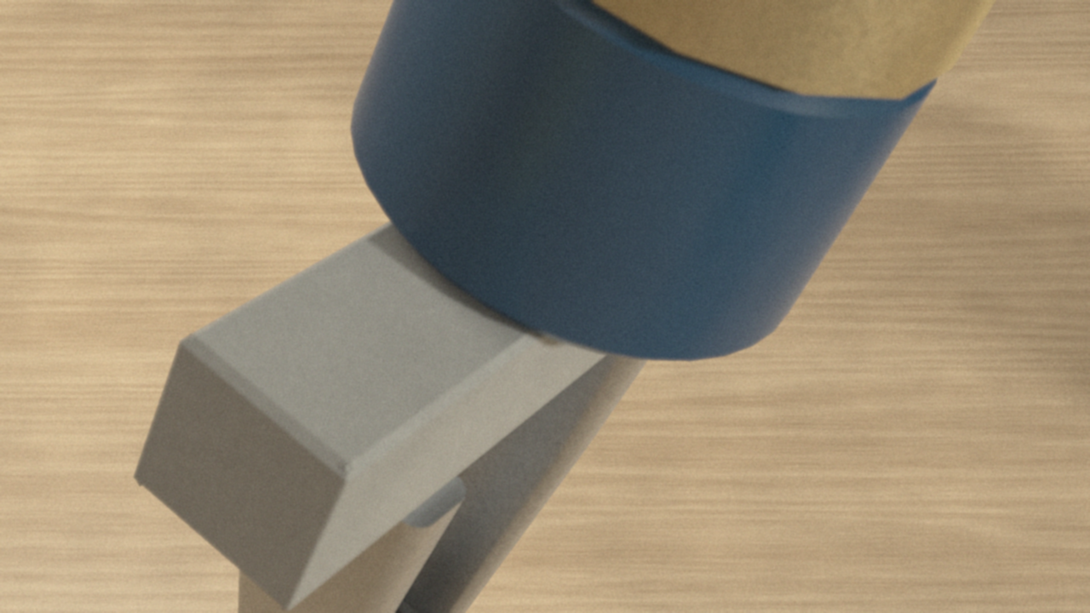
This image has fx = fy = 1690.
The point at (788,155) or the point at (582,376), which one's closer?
the point at (788,155)
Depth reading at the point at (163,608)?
45.3 cm
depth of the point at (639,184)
19.4 cm
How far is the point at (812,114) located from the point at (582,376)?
9.9 cm
